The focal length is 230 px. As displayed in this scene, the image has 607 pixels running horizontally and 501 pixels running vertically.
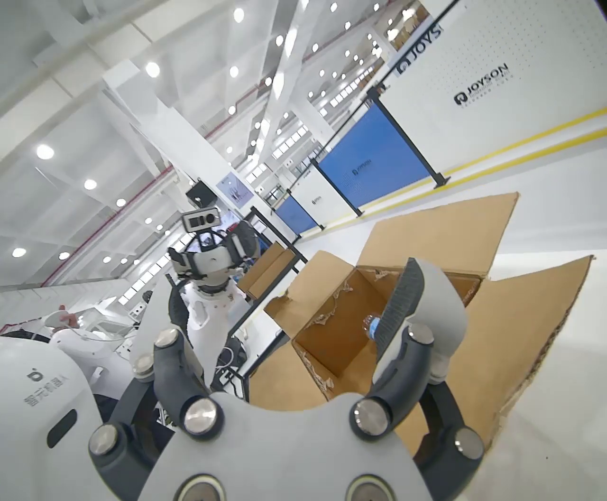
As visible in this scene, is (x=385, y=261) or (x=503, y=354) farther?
(x=385, y=261)

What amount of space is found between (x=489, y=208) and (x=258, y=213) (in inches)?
38.92

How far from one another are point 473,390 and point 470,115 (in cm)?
235.1

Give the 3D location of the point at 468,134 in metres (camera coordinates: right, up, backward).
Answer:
(1.441, 1.029, -1.881)

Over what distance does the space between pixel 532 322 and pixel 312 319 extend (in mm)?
397

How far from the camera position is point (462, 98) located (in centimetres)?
169.8

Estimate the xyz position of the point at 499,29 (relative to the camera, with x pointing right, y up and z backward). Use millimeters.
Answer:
(1241, 1415, -1233)

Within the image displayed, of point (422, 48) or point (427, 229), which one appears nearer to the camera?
point (427, 229)

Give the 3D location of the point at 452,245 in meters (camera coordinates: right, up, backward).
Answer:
(0.220, 0.012, -0.328)

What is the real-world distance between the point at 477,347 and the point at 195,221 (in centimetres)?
42.6

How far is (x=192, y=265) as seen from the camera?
0.36 meters

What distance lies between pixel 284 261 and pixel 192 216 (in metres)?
0.77

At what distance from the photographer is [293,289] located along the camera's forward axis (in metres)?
0.63

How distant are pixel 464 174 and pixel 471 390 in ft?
8.05

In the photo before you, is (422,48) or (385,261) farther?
(422,48)

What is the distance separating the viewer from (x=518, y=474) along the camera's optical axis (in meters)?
0.23

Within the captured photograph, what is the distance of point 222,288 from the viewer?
1.437 ft

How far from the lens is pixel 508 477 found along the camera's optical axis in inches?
9.17

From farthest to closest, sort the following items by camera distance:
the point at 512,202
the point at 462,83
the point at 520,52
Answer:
the point at 462,83, the point at 520,52, the point at 512,202

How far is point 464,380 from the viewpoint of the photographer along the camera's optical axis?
0.660 ft

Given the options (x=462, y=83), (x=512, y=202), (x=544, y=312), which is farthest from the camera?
(x=462, y=83)

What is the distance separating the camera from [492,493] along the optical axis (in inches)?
9.23

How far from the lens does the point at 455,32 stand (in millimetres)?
1398
